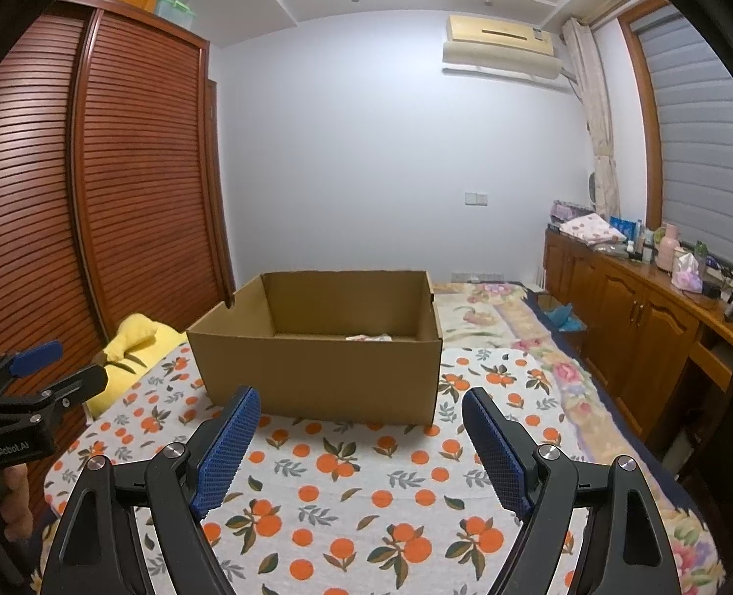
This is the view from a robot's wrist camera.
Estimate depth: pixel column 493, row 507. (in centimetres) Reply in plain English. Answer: Measured from the camera, pixel column 493, row 507 is 22.0 cm away.
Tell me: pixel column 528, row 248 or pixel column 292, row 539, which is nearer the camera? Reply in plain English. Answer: Pixel column 528, row 248 and pixel column 292, row 539 differ in depth, and the closer of them is pixel column 292, row 539.
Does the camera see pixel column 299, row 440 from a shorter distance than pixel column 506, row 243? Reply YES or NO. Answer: YES
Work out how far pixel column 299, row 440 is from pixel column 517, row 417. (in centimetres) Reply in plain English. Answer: The estimated distance from pixel column 517, row 417 to pixel column 299, row 440 is 27.5 cm.
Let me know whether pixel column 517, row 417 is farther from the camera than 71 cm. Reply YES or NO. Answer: NO
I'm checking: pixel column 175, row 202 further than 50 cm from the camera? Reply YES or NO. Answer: YES
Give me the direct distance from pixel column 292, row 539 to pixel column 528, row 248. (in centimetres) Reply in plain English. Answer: As the crow flies, pixel column 292, row 539 to pixel column 528, row 248 is 238.7 cm.
